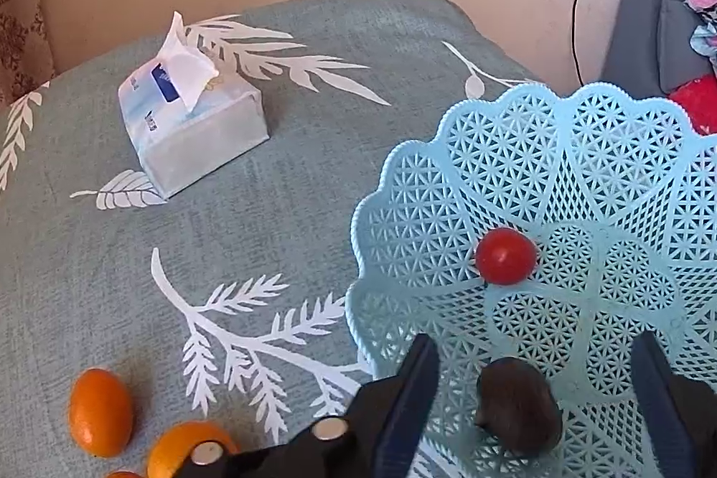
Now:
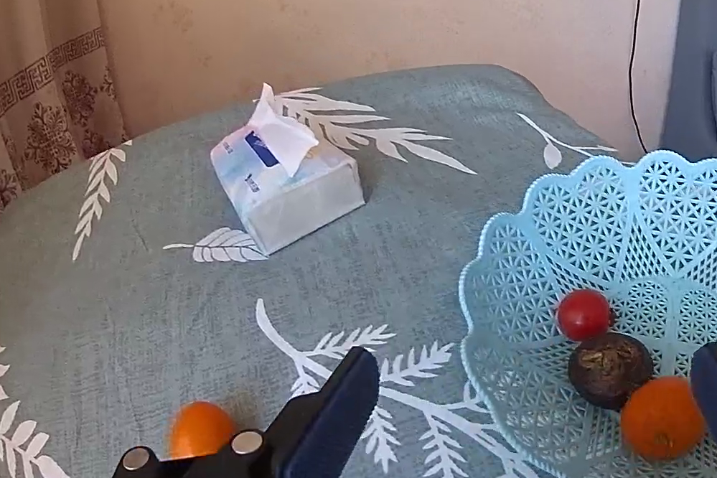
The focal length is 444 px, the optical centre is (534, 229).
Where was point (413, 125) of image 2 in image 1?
[330, 52]
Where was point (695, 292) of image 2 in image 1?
[625, 243]
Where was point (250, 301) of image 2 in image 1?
[146, 250]
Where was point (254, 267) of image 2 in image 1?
[153, 212]
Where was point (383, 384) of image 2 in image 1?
[273, 342]
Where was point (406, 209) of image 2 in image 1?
[311, 144]
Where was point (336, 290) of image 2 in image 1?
[231, 235]
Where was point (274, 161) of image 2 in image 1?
[175, 95]
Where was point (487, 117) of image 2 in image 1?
[410, 45]
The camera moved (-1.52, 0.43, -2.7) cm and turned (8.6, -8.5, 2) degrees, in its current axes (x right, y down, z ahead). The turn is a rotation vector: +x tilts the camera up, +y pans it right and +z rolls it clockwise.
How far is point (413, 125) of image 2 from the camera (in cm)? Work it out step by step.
Match in image 1: (330, 52)
Lens distortion: too large to triangulate
Estimated depth: about 42.1 cm
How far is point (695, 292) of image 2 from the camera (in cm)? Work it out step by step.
Match in image 1: (625, 243)
Lens distortion: too large to triangulate
Estimated depth: about 26.0 cm
